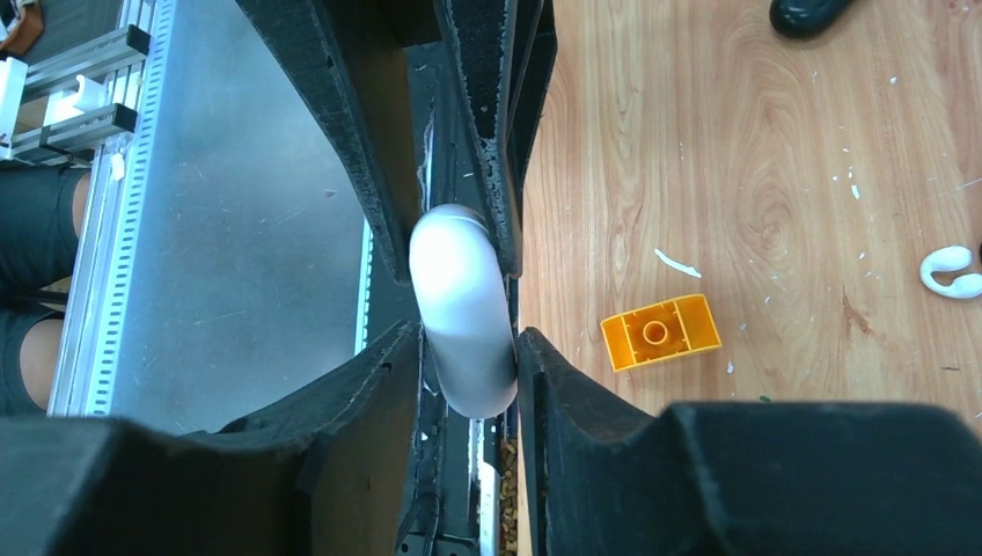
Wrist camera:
[request] Would a left-to-right scan of this photo reach the earbud at pixel <950, 260> before the orange block at pixel <666, 330>?
[reply] no
[request] Scanning this image right to left, as in Arabic, would you reach the earbud at pixel <950, 260> before or after the centre?
[reply] before
